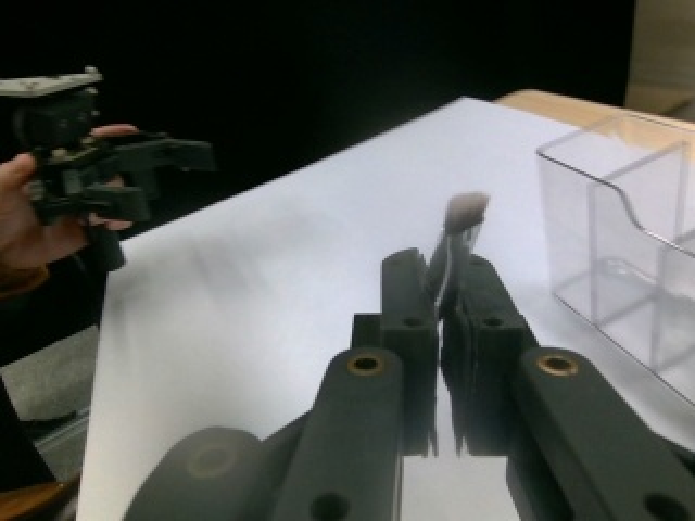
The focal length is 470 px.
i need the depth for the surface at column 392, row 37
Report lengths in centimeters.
93.0 centimeters
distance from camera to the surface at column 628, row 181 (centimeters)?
21.5 centimeters
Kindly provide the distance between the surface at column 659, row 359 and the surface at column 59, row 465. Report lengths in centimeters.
143.8 centimeters
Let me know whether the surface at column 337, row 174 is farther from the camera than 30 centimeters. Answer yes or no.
Yes
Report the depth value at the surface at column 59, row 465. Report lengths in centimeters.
125.3 centimeters
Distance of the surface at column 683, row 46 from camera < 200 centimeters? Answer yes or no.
Yes
